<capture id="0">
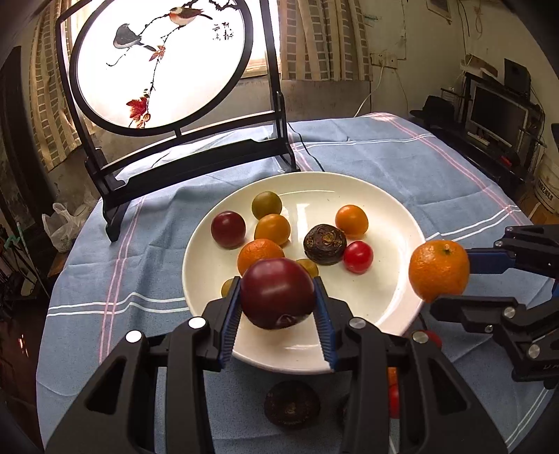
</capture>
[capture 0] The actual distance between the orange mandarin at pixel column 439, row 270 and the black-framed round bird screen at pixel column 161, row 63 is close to 39 cm.
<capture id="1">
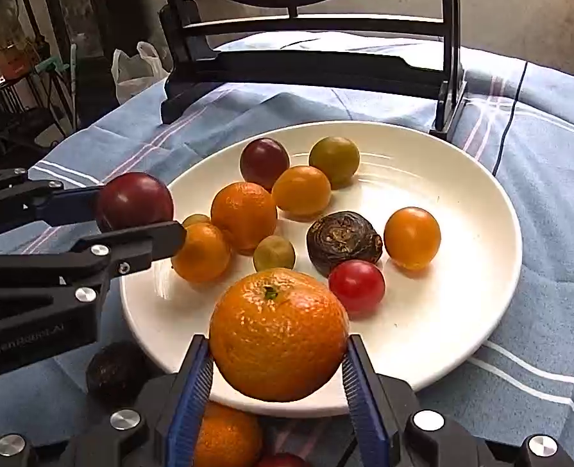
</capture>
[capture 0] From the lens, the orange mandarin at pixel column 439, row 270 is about 9 cm away.
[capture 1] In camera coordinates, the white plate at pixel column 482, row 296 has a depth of 19 cm.
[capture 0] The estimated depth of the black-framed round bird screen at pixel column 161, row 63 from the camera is 21 cm.
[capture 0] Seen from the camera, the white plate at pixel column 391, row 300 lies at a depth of 17 cm.
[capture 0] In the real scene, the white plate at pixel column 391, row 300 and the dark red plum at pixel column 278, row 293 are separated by 14 cm, point to point.
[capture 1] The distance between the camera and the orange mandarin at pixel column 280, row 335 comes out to 10 cm.
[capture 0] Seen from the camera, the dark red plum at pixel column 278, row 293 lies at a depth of 9 cm.
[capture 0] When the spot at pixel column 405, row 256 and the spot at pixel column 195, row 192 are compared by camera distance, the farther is the spot at pixel column 195, row 192.
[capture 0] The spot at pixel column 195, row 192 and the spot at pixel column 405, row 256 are 33 cm apart.
